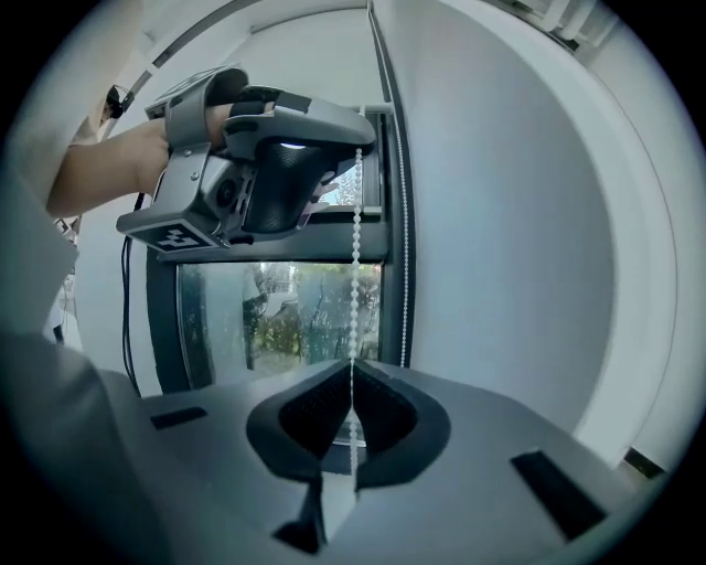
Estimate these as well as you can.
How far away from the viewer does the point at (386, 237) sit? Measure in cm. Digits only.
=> 29.6
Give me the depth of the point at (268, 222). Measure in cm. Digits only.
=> 11.5
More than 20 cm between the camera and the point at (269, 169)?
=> No
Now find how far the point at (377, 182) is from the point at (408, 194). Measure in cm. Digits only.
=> 7.5
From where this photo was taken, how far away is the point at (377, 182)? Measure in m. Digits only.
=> 0.281
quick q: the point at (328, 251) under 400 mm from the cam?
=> Yes
